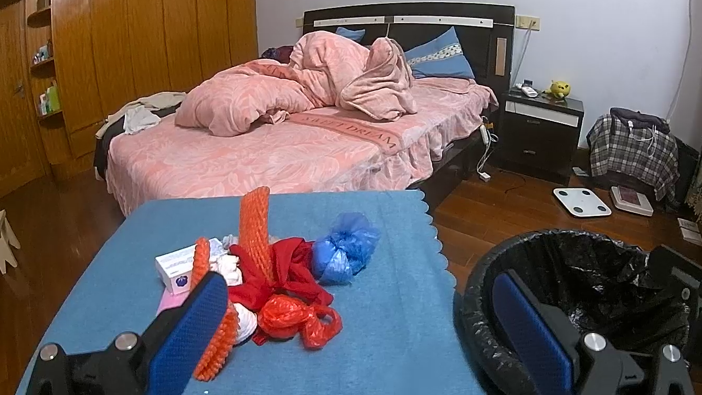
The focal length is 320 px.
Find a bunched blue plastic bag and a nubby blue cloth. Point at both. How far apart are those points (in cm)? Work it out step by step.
Bunched blue plastic bag: pixel (344, 249), depth ≈ 39.7 cm
Nubby blue cloth: pixel (308, 392), depth ≈ 26.2 cm
Gap across the image ≈ 12.4 cm
Depth gap = 39.7 - 26.2 = 13.5 cm
Straight-line distance = √(gap across the image² + depth gap²) = √(12.4² + 13.5²) = 18.3 cm
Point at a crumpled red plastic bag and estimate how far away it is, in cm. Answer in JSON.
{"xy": [298, 317], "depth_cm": 30.8}
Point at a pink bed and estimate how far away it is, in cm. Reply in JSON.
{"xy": [265, 151], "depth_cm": 96.6}
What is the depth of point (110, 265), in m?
0.408
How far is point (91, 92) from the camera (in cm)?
205.5
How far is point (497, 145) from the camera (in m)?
1.856
